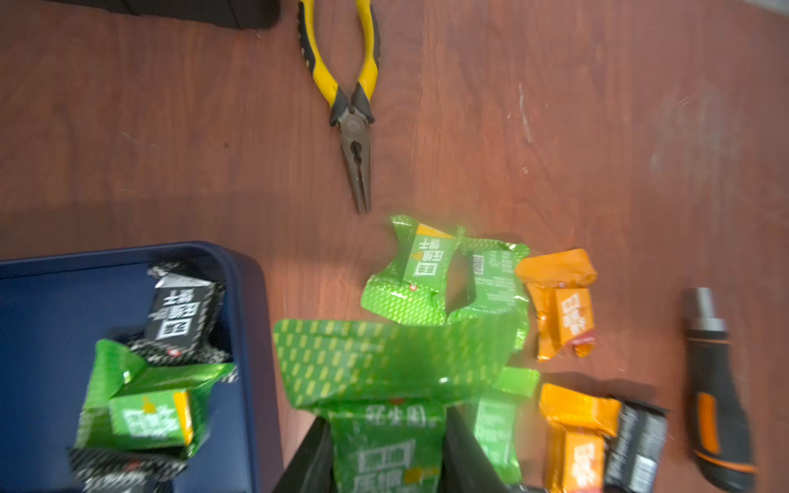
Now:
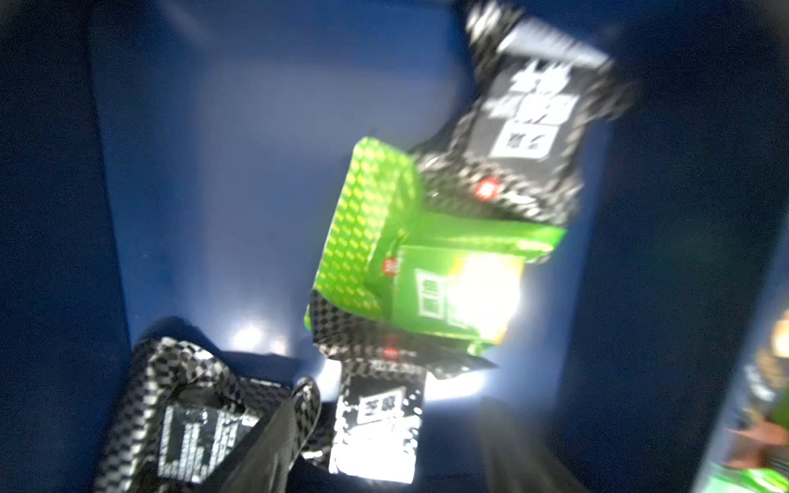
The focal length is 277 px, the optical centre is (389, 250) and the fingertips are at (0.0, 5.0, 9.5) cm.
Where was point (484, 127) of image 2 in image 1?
[152, 326]
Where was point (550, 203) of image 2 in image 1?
[201, 354]
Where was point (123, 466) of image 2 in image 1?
out of view
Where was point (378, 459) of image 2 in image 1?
out of view
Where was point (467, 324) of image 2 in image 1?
[164, 436]
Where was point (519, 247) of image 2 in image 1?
[194, 380]
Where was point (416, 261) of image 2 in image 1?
[122, 405]
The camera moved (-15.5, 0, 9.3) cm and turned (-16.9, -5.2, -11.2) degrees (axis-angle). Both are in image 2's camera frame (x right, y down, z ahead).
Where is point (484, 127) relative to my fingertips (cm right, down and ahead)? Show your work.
In image 1: (152, 326)
Lens distortion: small
Corrected for the turn = (152, 326) rotated by (16.9, 5.2, 11.2) degrees = (193, 200)
Disparity in x = 193 − 484 = -291 px
Pixels from centre = 193 − 389 = -196 px
Depth = (focal length × move right − pixels from centre × move ahead) ÷ disparity = (277 × (-15.5) − (-196) × 9.3) ÷ (-291) = (-4293.5 − (-1822.8)) ÷ (-291) = -2470.7 ÷ (-291) = 8.5 cm
Right of the camera ≈ 2.9 cm
Down from the camera ≈ -3.5 cm
Offset = (right, down, depth) − fingertips = (2.9, -3.5, 8.5) − (0.0, 5.0, 9.5) = (2.9, -8.5, -1.0) cm
Between the fingers? no
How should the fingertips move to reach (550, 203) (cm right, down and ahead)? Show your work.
In image 1: (201, 354)
Lens distortion: small
Corrected for the turn = (201, 354) rotated by (16.9, 5.2, 11.2) degrees = (235, 233)
Disparity in x = 235 − 550 = -315 px
Pixels from centre = 235 − 389 = -154 px
Depth = (focal length × move right − pixels from centre × move ahead) ÷ disparity = (277 × (-15.5) − (-154) × 9.3) ÷ (-315) = (-4293.5 − (-1432.2)) ÷ (-315) = -2861.3 ÷ (-315) = 9.1 cm
Right of the camera = (x − centre x) × depth ÷ focal length = (550 − 389) × 9.1 ÷ 277 = 5.3 cm
Down from the camera = (y − centre y) × depth ÷ focal length = (203 − 250) × 9.1 ÷ 277 = -1.5 cm
Offset = (right, down, depth) − fingertips = (5.3, -1.5, 9.1) − (0.0, 5.0, 9.5) = (5.3, -6.5, -0.4) cm
Between the fingers? no
